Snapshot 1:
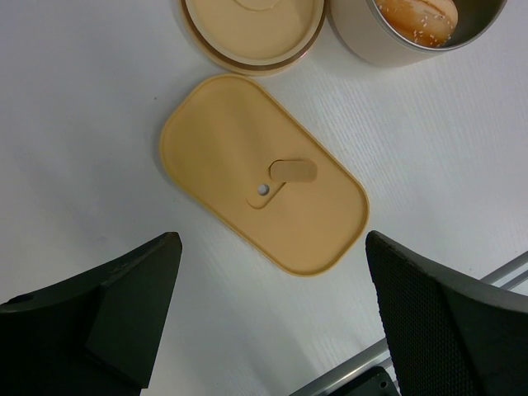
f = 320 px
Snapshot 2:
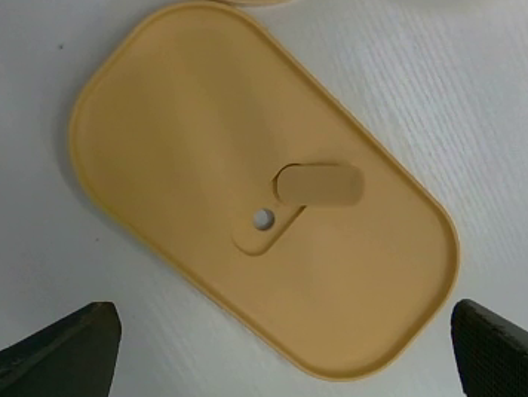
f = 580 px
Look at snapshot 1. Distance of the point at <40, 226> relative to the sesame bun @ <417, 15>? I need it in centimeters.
31.5 cm
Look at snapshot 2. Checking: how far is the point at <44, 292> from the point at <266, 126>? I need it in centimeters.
12.0 cm
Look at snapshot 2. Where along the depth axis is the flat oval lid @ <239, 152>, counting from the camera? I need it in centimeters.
25.7 cm
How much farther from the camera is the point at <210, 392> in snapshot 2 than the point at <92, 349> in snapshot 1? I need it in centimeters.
19.0 cm
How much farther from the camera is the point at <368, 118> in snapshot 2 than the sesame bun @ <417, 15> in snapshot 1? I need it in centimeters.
5.1 cm
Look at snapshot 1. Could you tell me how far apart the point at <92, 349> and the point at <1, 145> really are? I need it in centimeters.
22.7 cm
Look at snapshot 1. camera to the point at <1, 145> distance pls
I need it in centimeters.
23.2 cm
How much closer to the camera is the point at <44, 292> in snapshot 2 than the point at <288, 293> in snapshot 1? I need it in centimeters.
4.5 cm
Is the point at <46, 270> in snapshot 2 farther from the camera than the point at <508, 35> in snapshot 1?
no
